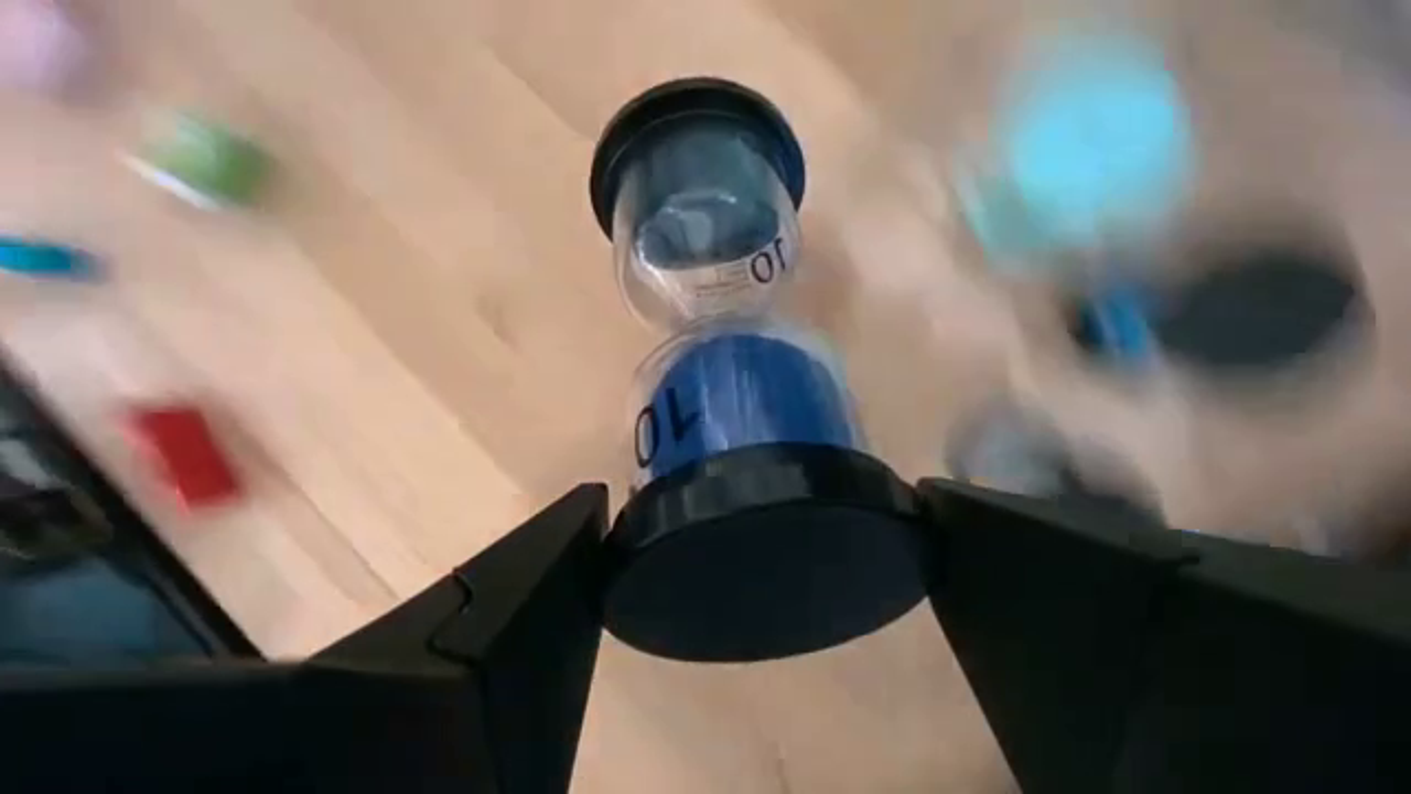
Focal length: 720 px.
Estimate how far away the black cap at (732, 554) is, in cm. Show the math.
Actual size ≈ 3.9 cm
Edges: (611, 563), (915, 541)
Size in the image = √((915 - 611)² + (563 - 541)²) = 305 px
Depth = focal length · actual size / size in the image = 720 · 3.9 / 305 = 9.2 cm
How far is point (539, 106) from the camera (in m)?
0.33
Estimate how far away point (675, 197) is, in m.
0.13
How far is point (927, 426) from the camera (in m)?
0.30
